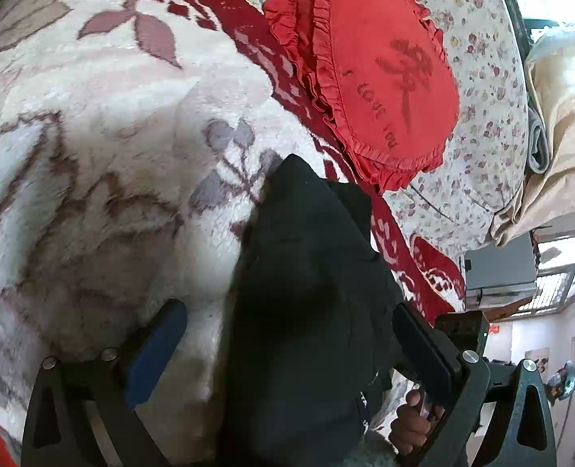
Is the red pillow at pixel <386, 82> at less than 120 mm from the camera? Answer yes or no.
No

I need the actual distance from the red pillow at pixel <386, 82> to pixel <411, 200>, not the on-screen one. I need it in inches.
About 16.0 in

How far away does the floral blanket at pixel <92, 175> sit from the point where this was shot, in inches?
About 3.0 in

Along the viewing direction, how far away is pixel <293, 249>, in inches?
About 5.6 in

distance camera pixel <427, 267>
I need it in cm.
About 66.2 cm

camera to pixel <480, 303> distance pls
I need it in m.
About 1.086 m

